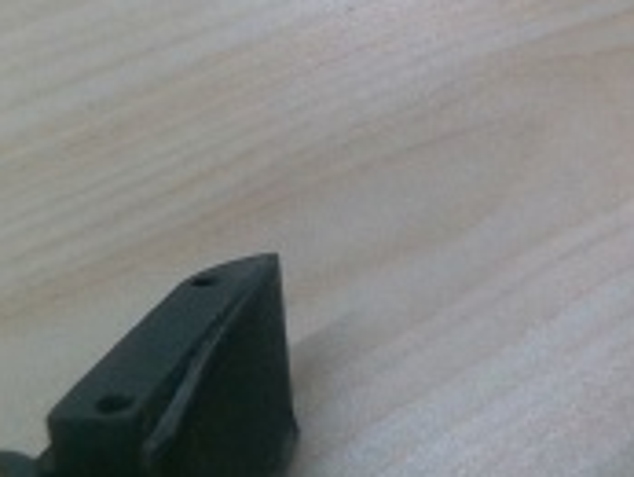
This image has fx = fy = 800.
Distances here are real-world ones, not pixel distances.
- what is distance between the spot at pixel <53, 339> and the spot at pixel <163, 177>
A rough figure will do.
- 31 millimeters
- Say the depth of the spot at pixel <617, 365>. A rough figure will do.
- 108 millimeters
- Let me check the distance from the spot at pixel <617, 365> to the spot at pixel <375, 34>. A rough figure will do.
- 75 millimeters
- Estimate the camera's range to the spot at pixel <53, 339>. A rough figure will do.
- 126 millimeters
